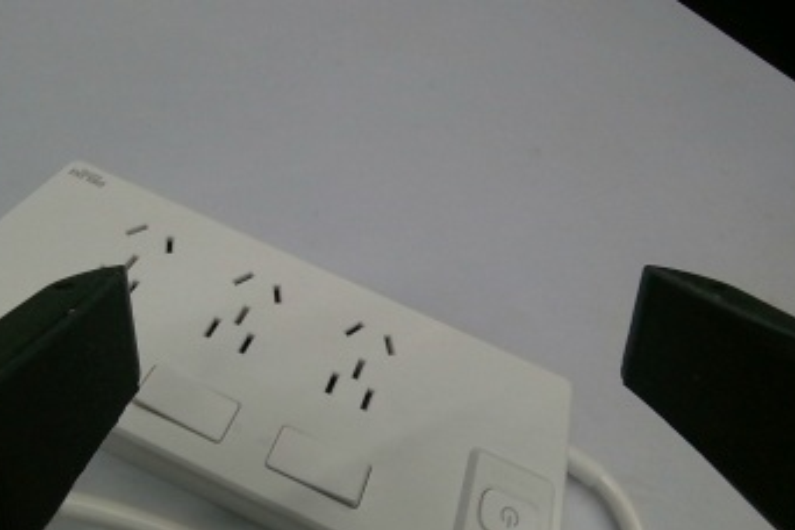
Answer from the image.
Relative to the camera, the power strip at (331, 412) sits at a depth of 16.1 cm.
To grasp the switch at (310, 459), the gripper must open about 1.3 cm.
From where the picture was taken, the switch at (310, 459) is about 15.0 cm away.
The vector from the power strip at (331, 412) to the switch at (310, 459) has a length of 1.6 cm.
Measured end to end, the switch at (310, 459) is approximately 2.9 cm.
